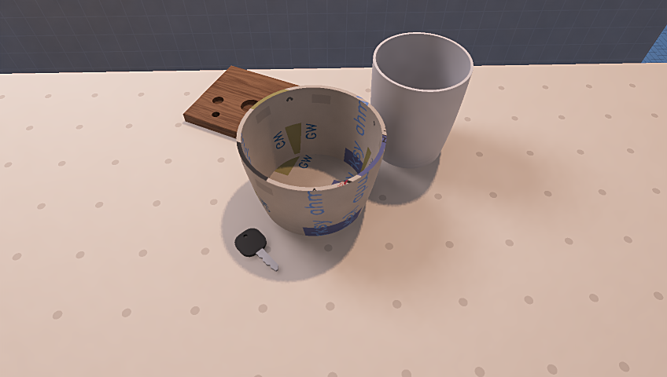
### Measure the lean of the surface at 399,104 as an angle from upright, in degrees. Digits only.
1

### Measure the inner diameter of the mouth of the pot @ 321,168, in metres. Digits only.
0.126

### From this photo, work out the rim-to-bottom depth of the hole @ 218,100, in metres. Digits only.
0.006

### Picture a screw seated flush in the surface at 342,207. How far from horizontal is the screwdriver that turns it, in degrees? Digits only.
8

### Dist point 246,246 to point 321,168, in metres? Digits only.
0.120

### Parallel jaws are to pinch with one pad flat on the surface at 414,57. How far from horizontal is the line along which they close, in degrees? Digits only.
2

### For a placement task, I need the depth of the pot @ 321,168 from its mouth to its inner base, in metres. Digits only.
0.084

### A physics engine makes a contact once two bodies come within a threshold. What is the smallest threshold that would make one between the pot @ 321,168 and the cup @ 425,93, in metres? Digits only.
0.014

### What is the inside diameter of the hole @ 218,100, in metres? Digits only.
0.014

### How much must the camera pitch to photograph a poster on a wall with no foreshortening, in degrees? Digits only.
52

